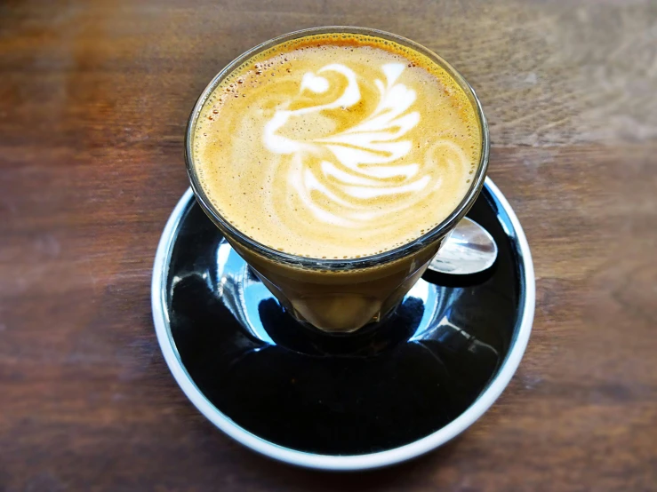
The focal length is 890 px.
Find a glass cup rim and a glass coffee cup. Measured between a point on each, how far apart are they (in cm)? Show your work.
Glass cup rim: at (355, 260), depth ≈ 25.6 cm
Glass coffee cup: at (342, 277), depth ≈ 26.8 cm
Difference in the image plane ≈ 0.6 cm
Depth difference = 26.8 - 25.6 = 1.2 cm
Total distance = √(difference in the image plane² + depth difference²) = √(0.6² + 1.2²) = 1.3 cm
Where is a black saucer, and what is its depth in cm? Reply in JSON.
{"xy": [340, 370], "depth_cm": 30.6}
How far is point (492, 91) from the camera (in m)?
0.383
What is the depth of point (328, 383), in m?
0.303
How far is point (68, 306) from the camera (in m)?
0.337
